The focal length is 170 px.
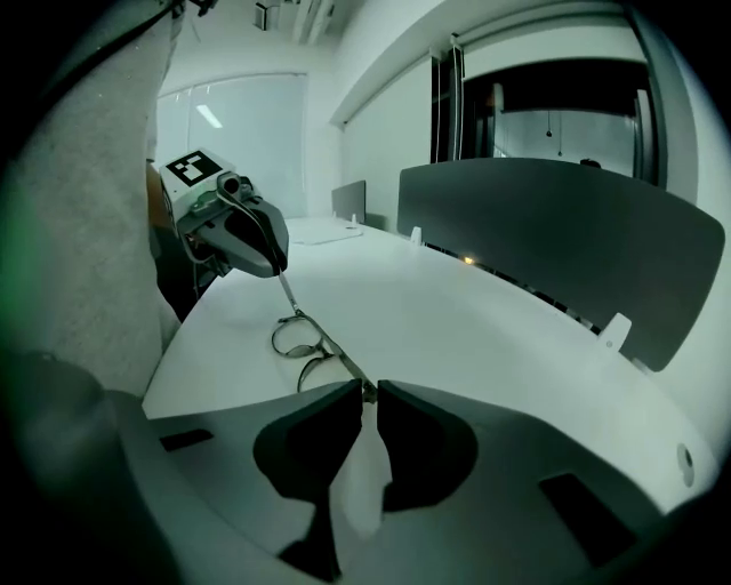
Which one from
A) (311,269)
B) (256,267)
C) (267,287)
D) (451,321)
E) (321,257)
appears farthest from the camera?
(321,257)

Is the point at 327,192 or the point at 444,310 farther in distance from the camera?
the point at 327,192

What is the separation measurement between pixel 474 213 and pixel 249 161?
2079mm

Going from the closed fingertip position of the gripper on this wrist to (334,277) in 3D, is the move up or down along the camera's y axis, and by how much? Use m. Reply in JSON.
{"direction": "up", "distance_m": 0.085}

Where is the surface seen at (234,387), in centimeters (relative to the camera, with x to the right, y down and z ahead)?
(-12.2, 8.7, 12.3)

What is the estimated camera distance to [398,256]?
1.503 feet

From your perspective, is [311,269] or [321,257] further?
[321,257]

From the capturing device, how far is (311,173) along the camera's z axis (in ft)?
5.170

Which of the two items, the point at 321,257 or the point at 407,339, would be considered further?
the point at 321,257

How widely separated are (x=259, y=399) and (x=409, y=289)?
10.12 inches

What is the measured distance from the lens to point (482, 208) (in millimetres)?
338

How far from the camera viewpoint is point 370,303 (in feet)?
0.837

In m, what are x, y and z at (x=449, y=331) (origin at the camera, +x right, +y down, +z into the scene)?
(0.100, 0.048, 0.199)

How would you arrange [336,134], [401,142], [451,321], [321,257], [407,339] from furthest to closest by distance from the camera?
[336,134]
[401,142]
[321,257]
[451,321]
[407,339]

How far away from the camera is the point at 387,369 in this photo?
0.503 feet

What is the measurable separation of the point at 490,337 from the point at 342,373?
0.181 meters

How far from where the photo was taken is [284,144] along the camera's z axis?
4.408 feet

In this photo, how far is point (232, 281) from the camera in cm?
31.8

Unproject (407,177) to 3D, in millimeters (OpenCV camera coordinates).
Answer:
(139, -416, 546)

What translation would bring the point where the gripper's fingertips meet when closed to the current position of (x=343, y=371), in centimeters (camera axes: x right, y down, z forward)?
(-1.6, 1.9, 4.3)

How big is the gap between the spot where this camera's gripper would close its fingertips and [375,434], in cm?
5.3

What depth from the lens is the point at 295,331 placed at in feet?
0.642

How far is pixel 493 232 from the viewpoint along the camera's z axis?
1.077 ft

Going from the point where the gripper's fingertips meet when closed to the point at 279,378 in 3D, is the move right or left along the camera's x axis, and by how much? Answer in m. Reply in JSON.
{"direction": "left", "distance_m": 0.075}

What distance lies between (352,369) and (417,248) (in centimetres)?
48.2

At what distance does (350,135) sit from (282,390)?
1998mm

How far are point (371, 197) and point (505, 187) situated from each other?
3.728 feet
